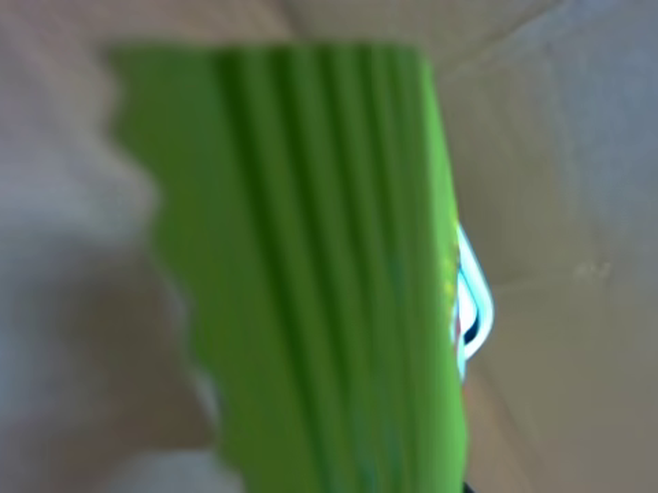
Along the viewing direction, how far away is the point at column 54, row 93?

The point at column 54, row 93 sits about 9.0 in away.

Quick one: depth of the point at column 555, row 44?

The depth is 8.6 in.

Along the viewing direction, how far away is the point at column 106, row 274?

Roughly 8.9 in.

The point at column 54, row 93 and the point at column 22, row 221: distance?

The distance is about 2.6 in.

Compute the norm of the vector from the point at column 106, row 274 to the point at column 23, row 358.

1.9 in

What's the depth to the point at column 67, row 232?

8.7 in.

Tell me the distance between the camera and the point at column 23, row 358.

Its depth is about 8.0 in.

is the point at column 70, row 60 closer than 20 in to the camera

yes

